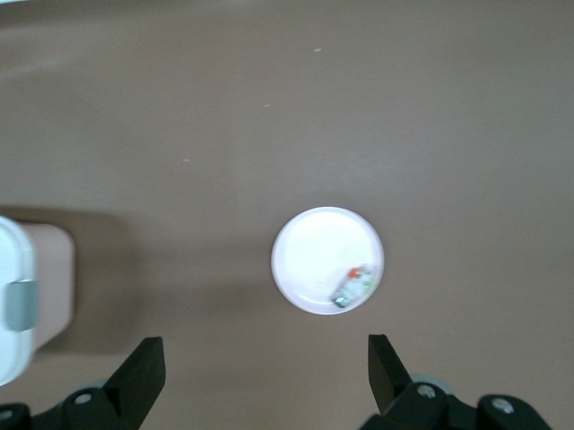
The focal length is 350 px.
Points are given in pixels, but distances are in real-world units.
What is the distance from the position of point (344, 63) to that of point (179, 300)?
502 mm

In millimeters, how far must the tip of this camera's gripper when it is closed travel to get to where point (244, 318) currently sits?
469

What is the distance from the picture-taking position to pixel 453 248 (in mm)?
602

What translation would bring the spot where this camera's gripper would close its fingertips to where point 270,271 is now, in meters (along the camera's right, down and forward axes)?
(-0.022, 0.037, 0.444)

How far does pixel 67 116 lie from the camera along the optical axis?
1.965 feet

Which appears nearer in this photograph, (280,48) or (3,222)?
(3,222)

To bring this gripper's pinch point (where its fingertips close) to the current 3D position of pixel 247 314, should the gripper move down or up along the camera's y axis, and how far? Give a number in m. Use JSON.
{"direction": "down", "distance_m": 0.114}

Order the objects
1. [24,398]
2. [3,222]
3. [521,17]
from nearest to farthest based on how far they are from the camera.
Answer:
[3,222], [521,17], [24,398]

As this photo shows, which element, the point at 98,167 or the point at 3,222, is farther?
the point at 98,167

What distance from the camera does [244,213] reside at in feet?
1.981

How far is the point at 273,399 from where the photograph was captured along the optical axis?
2.026 feet

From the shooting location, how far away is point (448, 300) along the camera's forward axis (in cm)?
60.7

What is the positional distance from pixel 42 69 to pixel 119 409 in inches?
27.10

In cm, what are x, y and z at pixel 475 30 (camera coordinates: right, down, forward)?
(31.8, -31.8, 58.4)

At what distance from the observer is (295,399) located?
2.024 ft

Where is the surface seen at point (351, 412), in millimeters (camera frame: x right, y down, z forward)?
(111, 352, 617)

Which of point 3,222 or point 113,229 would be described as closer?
point 3,222

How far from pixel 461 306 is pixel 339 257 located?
0.766ft

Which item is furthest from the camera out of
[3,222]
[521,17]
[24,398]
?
[24,398]

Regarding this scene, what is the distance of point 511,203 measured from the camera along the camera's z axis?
59.7 cm

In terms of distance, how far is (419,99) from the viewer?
0.591 meters

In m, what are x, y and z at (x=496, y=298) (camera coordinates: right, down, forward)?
(0.365, 0.145, 0.605)

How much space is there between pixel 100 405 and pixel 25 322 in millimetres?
473

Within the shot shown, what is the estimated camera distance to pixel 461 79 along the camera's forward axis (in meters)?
0.589

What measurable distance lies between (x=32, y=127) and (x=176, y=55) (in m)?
0.282

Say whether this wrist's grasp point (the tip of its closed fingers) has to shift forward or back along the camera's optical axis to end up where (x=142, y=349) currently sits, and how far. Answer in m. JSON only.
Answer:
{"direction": "back", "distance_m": 0.028}

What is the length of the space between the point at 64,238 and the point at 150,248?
0.460ft
